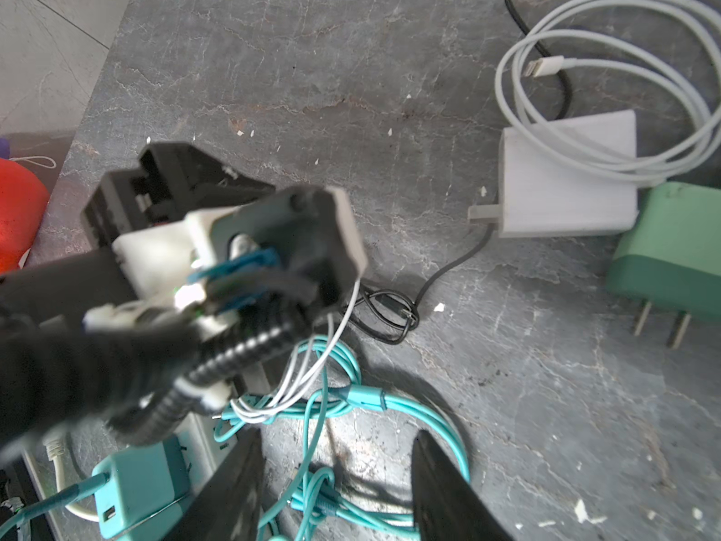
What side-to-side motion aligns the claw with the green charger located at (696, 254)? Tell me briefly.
Roughly 142 millimeters to the right for the green charger located at (696, 254).

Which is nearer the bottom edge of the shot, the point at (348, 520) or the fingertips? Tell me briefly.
The point at (348, 520) is nearer the bottom of the shot than the fingertips.

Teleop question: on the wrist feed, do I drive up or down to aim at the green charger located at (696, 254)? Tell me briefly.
The gripper should go up.

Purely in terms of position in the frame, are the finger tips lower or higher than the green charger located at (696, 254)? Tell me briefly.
The finger tips are lower in the frame.

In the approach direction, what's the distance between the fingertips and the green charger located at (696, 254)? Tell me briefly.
That'd be 47 millimeters.

